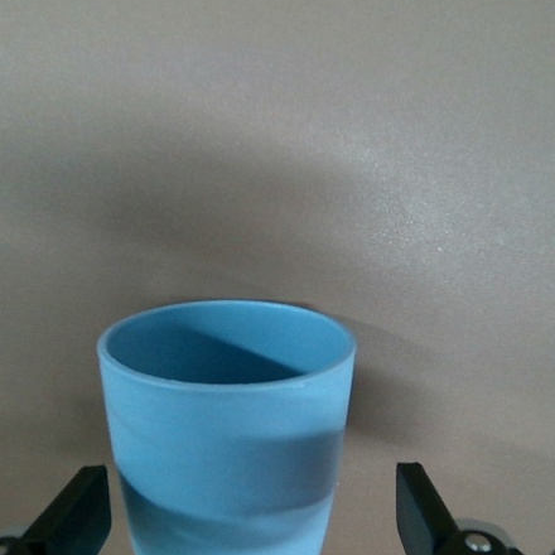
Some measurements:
Prompt: Is the light-blue cup less than 100 millimetres from the gripper's fingertips? Answer yes or no.
Response: yes

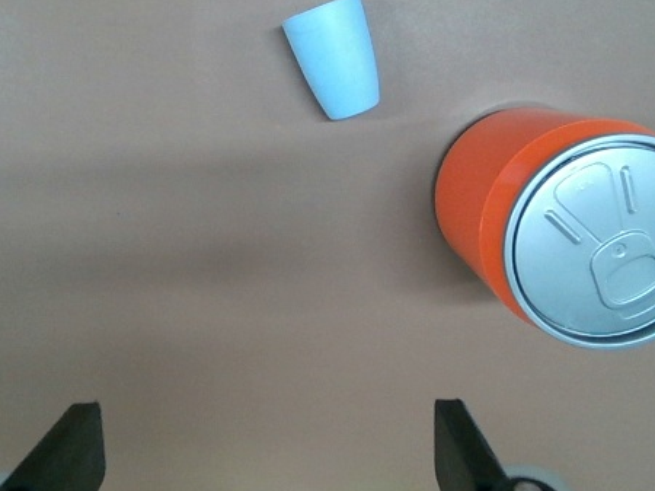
Prompt: Is the can less than 700 millimetres from the gripper's fingertips? Answer yes or no.
Response: yes

